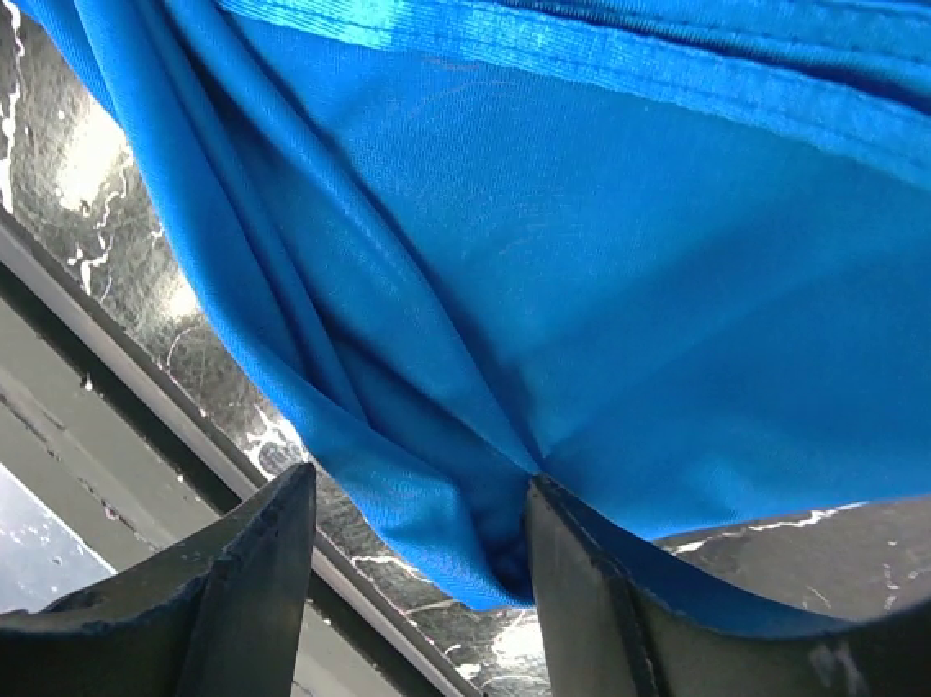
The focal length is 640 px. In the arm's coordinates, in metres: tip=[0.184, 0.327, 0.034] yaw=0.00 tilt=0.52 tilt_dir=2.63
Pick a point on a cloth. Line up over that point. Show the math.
Cloth: pixel (607, 246)
Spot straight below the gripper: (413, 483)
Offset right in the image ~ 0.032 m
Offset up in the image ~ 0.058 m
Image right, in the arm's axes = (cos(yaw), sin(yaw)) = (cos(0.00), sin(0.00)) = (1.000, 0.000)
Image up, in the arm's axes = (-sin(yaw), cos(yaw)) = (0.000, 1.000)
Move = offset right * image right + offset up * image up = 0.032 * (1.000, 0.000) + 0.058 * (0.000, 1.000) = (0.032, 0.058) m
Target = tip + move = (0.184, 0.327) + (0.032, 0.058) = (0.216, 0.385) m
Length of the move = sqrt(0.032**2 + 0.058**2) = 0.066 m
Lined up before moving (within 0.02 m)? 0.066 >= 0.02, so no
